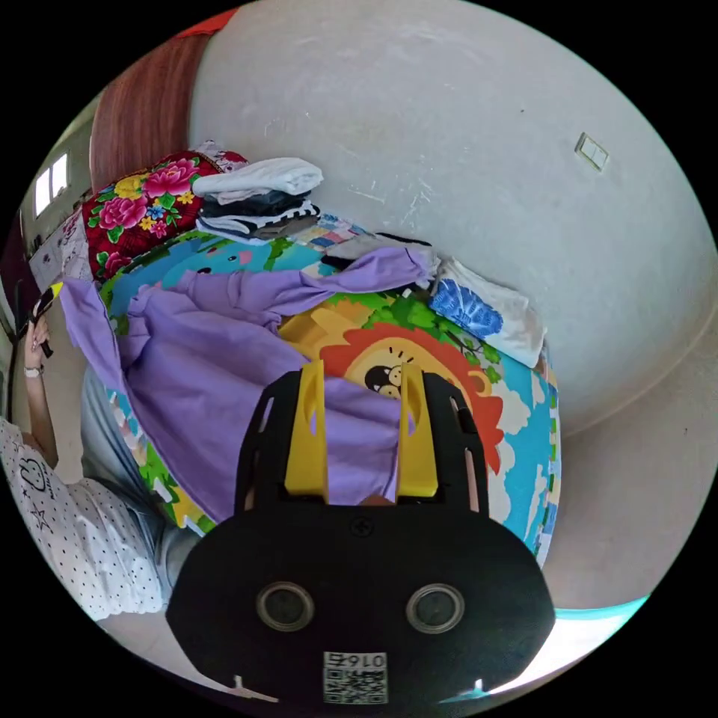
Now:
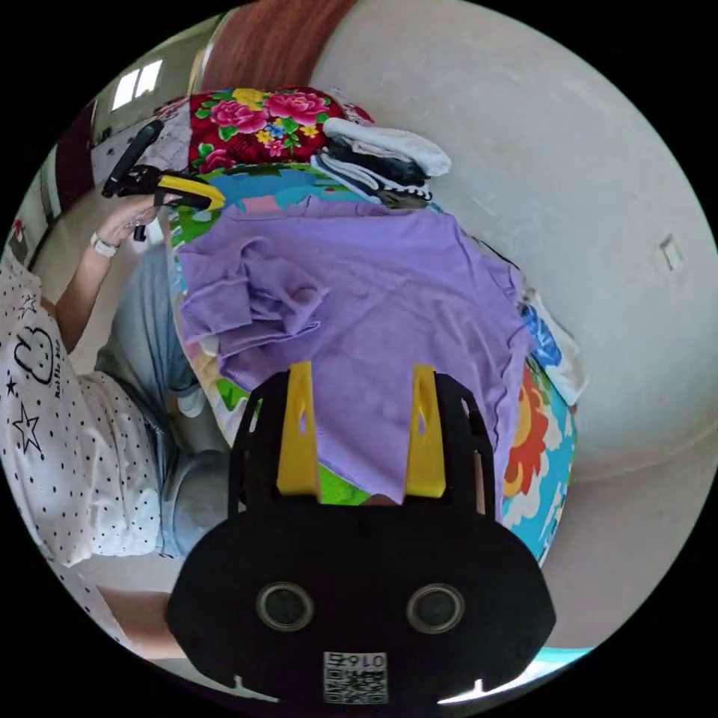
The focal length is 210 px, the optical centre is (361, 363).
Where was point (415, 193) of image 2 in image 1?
[296, 215]
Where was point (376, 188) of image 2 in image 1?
[248, 231]
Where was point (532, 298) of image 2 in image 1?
[449, 268]
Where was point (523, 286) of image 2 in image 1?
[432, 261]
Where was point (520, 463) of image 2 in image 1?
hidden
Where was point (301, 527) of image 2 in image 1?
on the gripper
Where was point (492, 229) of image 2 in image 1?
[389, 215]
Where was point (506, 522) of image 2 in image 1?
hidden
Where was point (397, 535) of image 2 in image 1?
on the gripper
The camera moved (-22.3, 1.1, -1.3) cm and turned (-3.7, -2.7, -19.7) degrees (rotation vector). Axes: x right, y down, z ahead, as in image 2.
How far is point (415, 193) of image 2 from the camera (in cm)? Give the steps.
In image 1: (296, 215)
Lens distortion: too large to triangulate
Estimated depth ≈ 67.4 cm
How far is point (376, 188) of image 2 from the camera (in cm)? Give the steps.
In image 1: (248, 231)
Lens distortion: too large to triangulate
Estimated depth ≈ 55.4 cm
